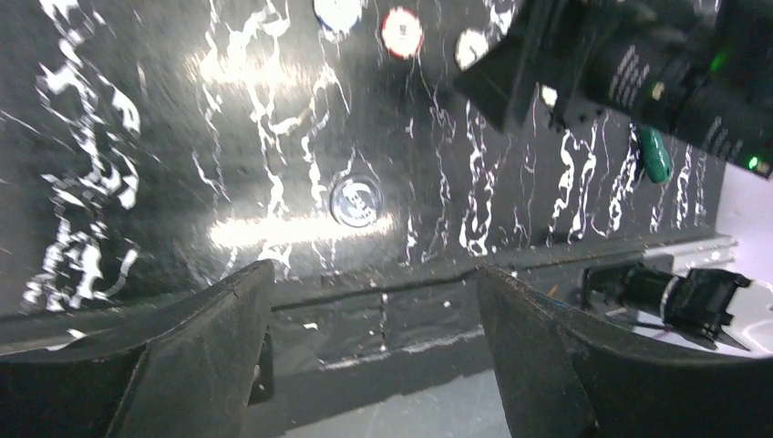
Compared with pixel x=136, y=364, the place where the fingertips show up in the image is higher.
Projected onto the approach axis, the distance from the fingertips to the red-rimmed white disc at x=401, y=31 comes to 267 mm.
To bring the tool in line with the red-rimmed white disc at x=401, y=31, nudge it right.
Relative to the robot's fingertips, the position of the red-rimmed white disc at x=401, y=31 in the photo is higher.
